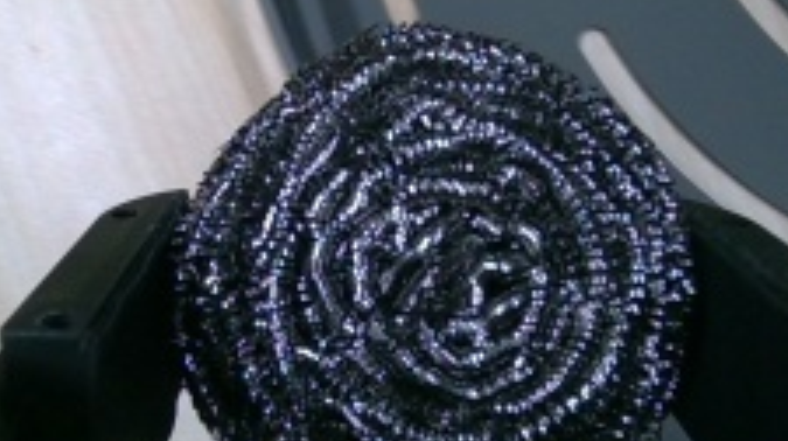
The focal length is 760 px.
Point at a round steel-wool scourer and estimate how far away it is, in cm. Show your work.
Position in the image: (439, 288)
Edge pixels: (215, 167), (656, 431)
Span in pixels = √((656 - 215)² + (431 - 167)²) = 514 px
Real span ≈ 4.9 cm
Distance = focal length × real span / span in pixels = 760 × 4.9 / 514 = 7.2 cm
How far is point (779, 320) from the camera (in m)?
0.067
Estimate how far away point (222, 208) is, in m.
0.073
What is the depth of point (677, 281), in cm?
7.2
